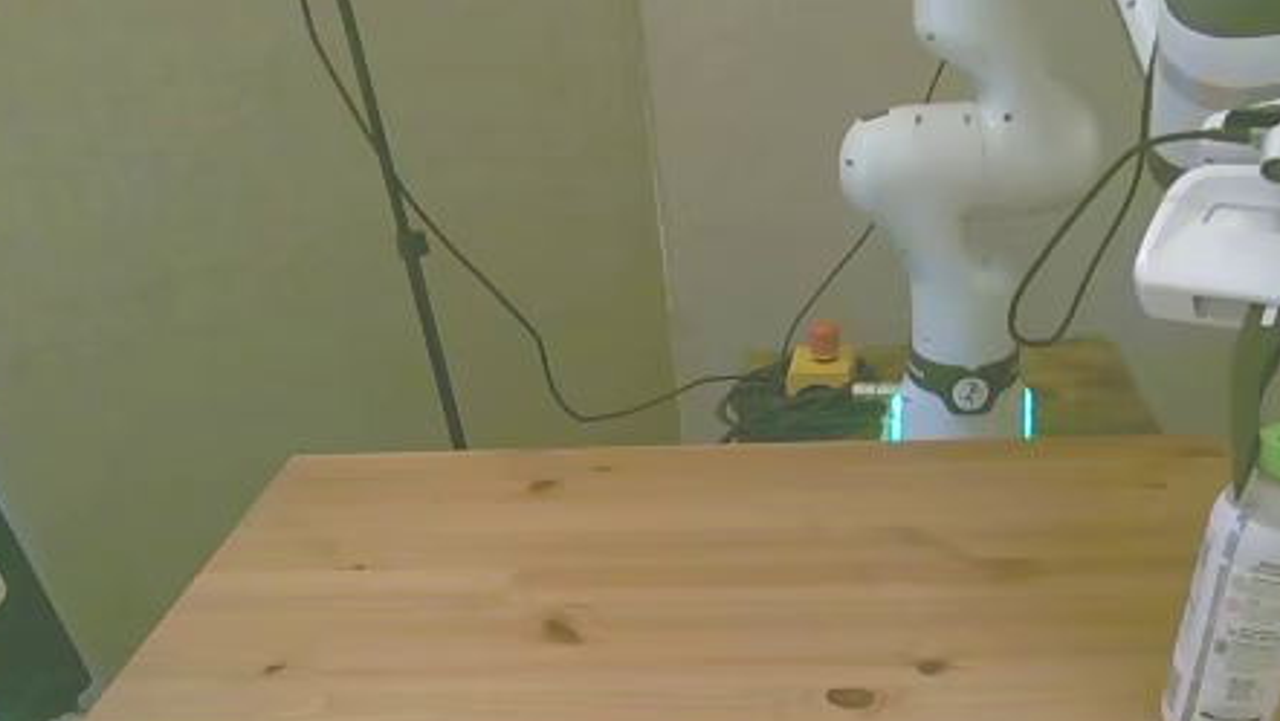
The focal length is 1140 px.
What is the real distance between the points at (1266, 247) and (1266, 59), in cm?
10.8
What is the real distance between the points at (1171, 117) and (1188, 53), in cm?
5.6
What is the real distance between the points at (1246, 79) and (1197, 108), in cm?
3.7
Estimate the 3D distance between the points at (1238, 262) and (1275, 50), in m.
0.117
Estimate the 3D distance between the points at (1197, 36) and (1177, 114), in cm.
6.2
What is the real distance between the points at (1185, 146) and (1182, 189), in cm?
9.4
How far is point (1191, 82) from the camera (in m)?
0.630
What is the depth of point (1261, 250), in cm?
57.5
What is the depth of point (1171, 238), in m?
0.598
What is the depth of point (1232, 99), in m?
0.626
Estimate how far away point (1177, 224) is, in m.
0.599
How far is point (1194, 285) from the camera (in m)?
0.584
